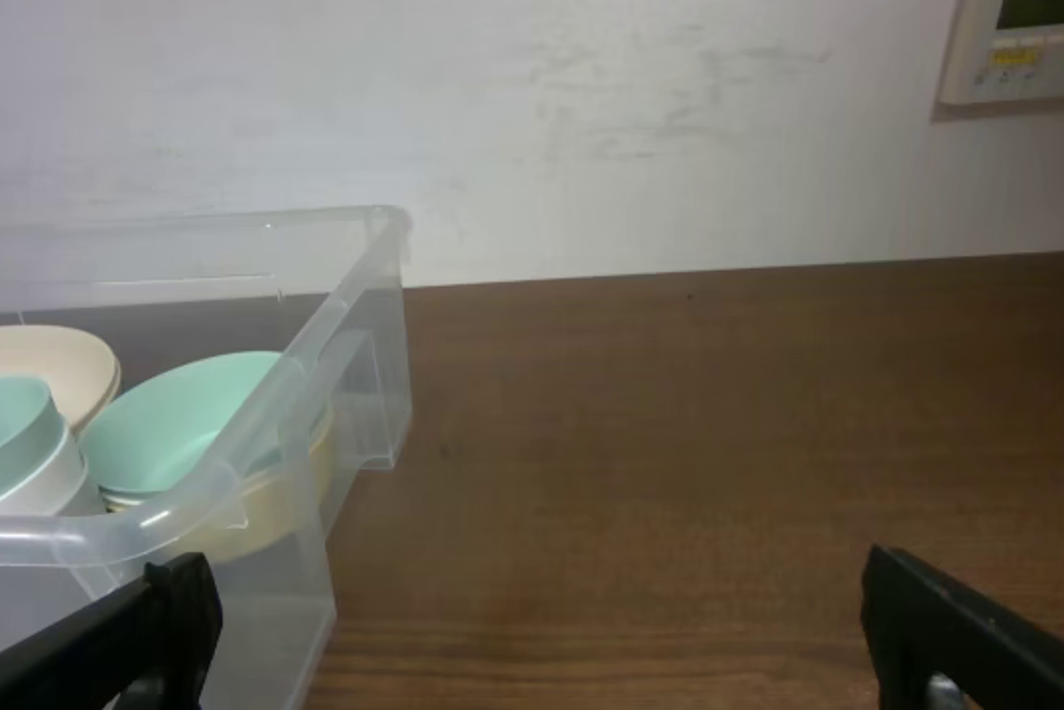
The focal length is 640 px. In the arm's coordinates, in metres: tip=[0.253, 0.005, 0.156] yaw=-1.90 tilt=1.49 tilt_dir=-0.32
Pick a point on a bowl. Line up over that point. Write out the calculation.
Bowl: pixel (54, 354)
Spot straight below the gripper: below the image
Offset right in the image ≈ -0.310 m
Offset up in the image ≈ 0.284 m
Image right, in the arm's axes = (cos(yaw), sin(yaw)) = (cos(-1.90), sin(-1.90)) = (-0.323, -0.946)
Image up, in the arm's axes = (-sin(yaw), cos(yaw)) = (0.946, -0.323)
Move = offset right × image right + offset up × image up = -0.310 × (-0.323, -0.946) + 0.284 × (0.946, -0.323) = (0.369, 0.202) m
Goal = tip + move = (0.253, 0.005) + (0.369, 0.202) = (0.622, 0.207) m
Length of the move = √(0.369² + 0.202²) = 0.421 m
Lined up to begin with (within 0.02 m)? 0.421 ≥ 0.02, so no
